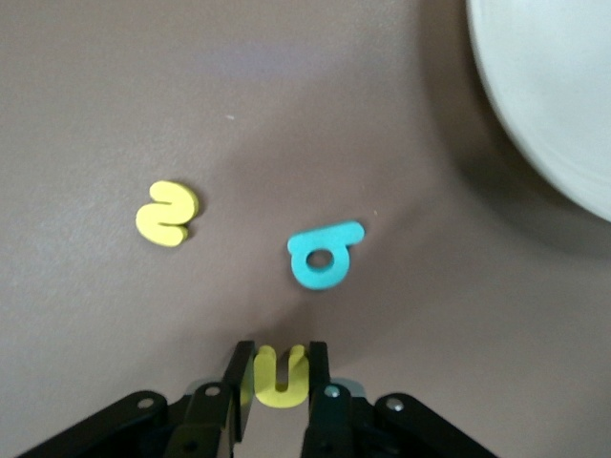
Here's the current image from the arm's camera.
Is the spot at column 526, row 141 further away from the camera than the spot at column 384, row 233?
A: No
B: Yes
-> A
